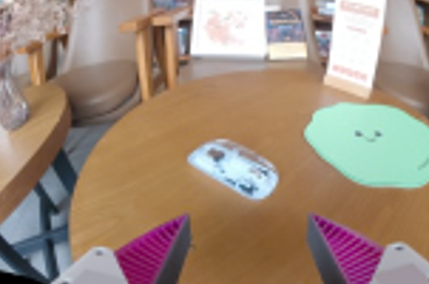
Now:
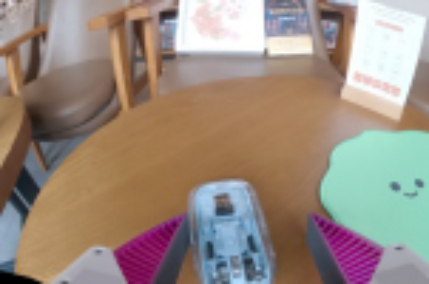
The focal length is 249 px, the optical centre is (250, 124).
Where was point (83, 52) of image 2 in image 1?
[104, 54]
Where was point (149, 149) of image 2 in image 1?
[186, 111]
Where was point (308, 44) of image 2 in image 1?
[302, 49]
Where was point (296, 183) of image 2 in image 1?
[289, 129]
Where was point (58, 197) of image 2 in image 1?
[116, 142]
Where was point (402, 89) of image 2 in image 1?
[368, 75]
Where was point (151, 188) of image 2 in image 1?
[192, 132]
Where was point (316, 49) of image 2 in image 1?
[310, 54]
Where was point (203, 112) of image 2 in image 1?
[223, 91]
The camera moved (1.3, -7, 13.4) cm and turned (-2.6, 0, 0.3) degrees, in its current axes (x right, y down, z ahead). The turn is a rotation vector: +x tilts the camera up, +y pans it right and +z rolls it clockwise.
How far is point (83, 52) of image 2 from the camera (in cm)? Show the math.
Same point in image 1: (104, 54)
Lens distortion: too large to triangulate
Estimated depth ~ 83.5 cm
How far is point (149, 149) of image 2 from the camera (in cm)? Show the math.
Same point in image 1: (186, 111)
Lens distortion: too large to triangulate
Estimated depth ~ 28.1 cm
